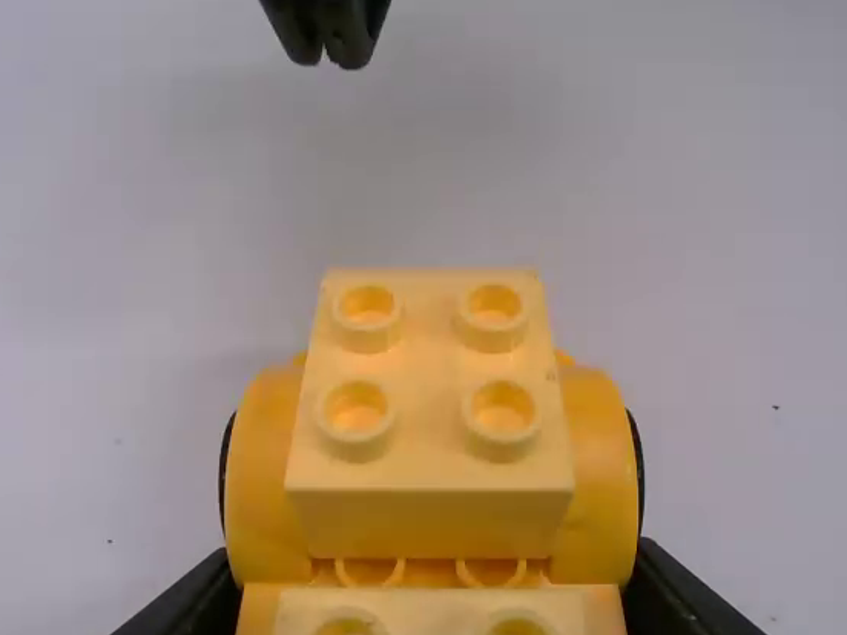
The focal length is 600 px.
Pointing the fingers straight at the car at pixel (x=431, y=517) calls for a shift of 0 millimeters to the left and 27 millimeters up.
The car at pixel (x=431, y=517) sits 67 millimeters from the camera.
